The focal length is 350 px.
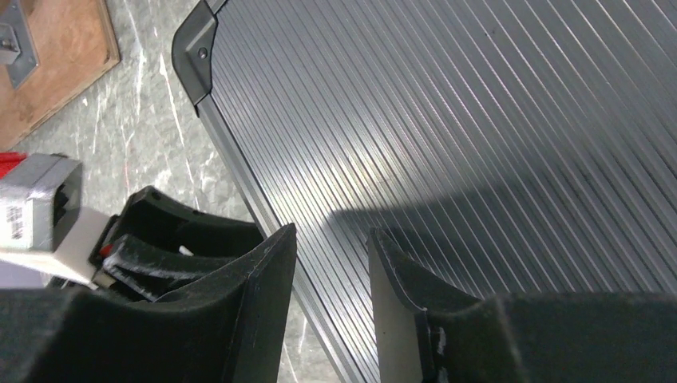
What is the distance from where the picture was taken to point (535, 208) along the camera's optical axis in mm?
129

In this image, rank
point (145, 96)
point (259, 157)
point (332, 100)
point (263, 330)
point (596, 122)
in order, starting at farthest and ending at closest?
point (145, 96) > point (259, 157) > point (332, 100) > point (596, 122) > point (263, 330)

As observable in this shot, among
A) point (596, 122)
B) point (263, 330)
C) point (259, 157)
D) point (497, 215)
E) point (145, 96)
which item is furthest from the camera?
point (145, 96)

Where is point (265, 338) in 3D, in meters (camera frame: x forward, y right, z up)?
(0.093, -0.022, -0.040)

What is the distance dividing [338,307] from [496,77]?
12.8 cm

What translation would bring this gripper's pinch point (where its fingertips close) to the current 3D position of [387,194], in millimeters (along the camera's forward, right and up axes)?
(8, 25, 17)

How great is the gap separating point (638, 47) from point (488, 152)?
54 mm

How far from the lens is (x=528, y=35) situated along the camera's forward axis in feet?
0.397

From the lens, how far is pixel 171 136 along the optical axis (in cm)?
38.1

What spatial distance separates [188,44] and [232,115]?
0.048 m

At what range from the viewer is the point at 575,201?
122mm

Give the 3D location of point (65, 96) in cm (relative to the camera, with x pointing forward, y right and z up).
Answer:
(46.3, -37.8, 12.6)

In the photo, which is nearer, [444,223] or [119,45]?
[444,223]

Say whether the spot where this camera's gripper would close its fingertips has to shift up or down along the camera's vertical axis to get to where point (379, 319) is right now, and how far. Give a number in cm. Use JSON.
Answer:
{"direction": "down", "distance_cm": 1.9}

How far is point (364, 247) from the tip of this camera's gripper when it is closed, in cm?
2.6

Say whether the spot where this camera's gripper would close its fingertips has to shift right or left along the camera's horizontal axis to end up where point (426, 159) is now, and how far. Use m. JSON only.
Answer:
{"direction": "right", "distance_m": 0.040}

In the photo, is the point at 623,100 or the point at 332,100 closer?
the point at 623,100

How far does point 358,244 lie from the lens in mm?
169

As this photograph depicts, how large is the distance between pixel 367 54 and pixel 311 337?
26.9cm

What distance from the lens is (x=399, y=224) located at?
157 millimetres

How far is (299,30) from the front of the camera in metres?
0.164

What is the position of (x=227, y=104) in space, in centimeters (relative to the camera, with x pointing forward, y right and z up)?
(19.2, -6.6, 4.8)

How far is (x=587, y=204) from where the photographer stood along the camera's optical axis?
4.76 inches

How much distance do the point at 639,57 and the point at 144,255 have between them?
9.63 inches

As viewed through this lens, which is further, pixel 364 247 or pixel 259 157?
pixel 259 157

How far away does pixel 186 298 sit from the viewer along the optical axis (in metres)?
0.072

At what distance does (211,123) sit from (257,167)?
40 mm
